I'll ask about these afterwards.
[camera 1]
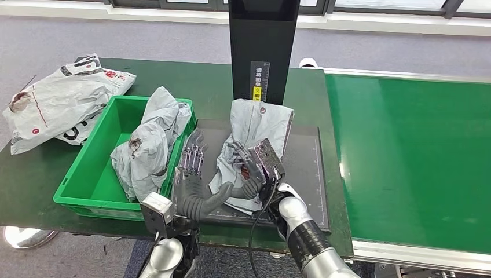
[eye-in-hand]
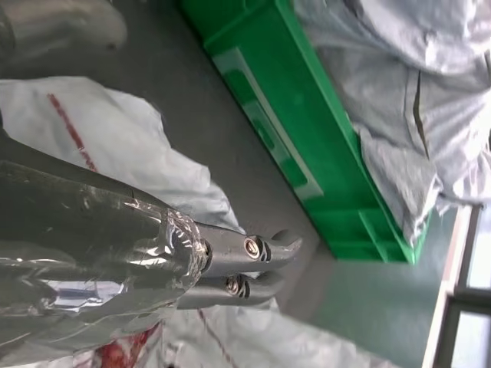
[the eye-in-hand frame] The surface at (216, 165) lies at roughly 29.1cm from the camera.
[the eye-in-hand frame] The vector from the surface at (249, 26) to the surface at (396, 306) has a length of 45.8cm.
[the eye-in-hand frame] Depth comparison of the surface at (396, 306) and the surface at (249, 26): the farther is the surface at (396, 306).
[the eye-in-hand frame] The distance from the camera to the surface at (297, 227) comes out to 36.1cm.
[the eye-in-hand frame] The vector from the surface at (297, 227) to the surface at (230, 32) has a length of 20.6cm.
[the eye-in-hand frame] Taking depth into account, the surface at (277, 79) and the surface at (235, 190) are 10.4cm apart.
